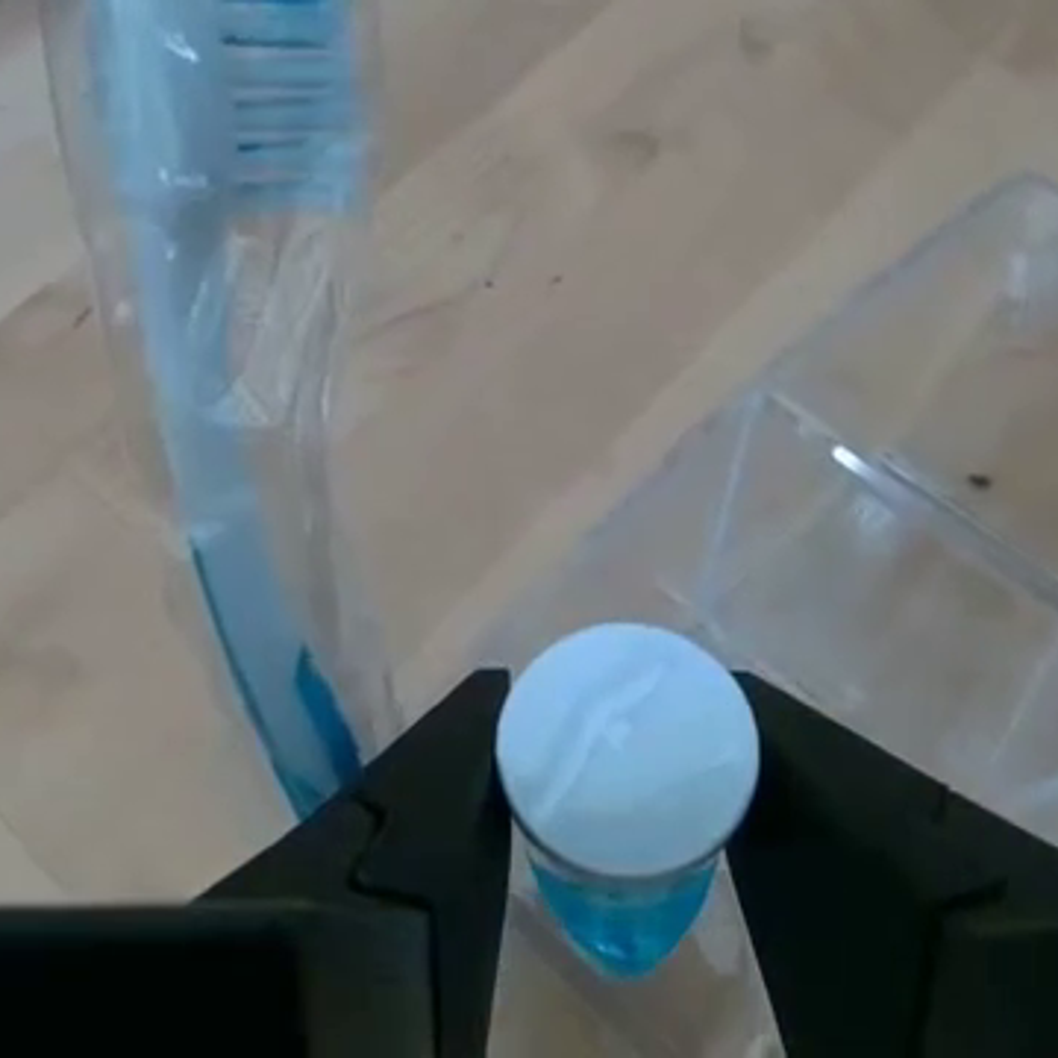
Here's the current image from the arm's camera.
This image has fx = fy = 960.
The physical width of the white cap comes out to 22 millimeters.
